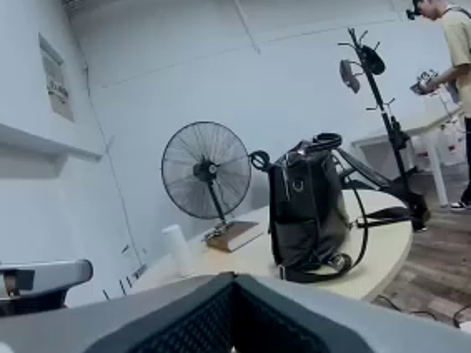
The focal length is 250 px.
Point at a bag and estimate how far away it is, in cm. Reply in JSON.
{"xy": [307, 218], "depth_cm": 55.4}
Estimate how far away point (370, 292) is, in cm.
41.2
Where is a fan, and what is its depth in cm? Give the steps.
Location: (207, 160)
Endpoints: (185, 212), (226, 128)
Span in the image = √((226 − 185)² + (212 − 128)²) = 93 px
Physical span ≈ 75.2 cm
Distance = focal length × physical span / span in the image = 250 × 75.2 / 93 = 202.2 cm
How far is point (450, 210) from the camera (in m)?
1.73
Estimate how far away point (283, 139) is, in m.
2.55
